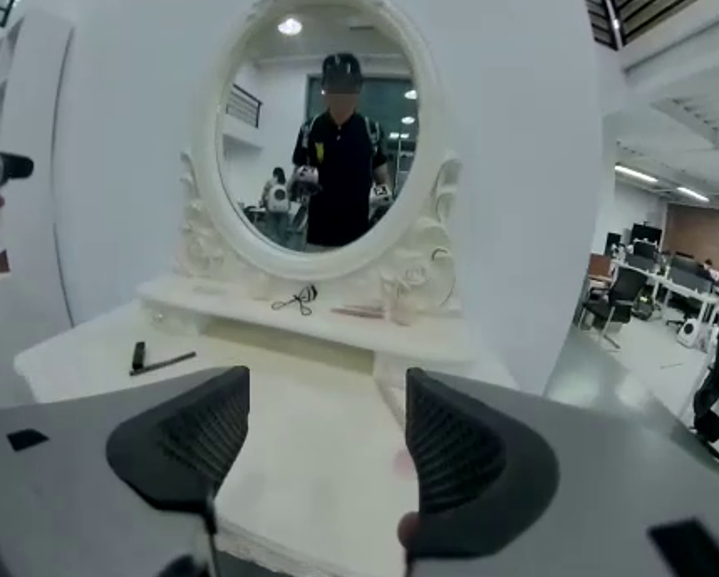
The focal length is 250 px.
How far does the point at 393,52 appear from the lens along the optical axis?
41.3 cm

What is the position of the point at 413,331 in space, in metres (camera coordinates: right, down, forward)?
(0.105, 0.084, 0.501)

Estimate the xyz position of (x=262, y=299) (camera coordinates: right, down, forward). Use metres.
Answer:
(-0.215, 0.028, 0.540)

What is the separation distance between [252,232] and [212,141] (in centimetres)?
24.5

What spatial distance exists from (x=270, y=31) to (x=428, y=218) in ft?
1.900

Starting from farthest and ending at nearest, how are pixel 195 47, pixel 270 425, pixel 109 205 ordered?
pixel 109 205 → pixel 195 47 → pixel 270 425

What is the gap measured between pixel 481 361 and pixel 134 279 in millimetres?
1069

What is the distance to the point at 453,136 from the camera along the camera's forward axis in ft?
1.441

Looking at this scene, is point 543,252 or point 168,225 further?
point 168,225

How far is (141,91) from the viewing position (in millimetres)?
453

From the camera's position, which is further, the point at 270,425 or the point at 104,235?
the point at 104,235

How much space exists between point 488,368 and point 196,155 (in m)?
0.840

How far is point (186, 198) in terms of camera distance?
52.8 cm

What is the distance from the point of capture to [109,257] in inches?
26.18

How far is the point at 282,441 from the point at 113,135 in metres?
1.026

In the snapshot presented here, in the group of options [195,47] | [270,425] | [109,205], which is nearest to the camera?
[270,425]

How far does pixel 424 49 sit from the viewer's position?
14.36 inches

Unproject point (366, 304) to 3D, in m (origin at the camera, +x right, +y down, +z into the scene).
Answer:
(0.015, 0.035, 0.564)

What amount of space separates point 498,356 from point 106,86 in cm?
149.0

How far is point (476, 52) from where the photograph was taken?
0.388 m

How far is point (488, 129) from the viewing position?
17.48 inches

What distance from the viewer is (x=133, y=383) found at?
0.345 m

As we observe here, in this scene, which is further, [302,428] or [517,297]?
[517,297]
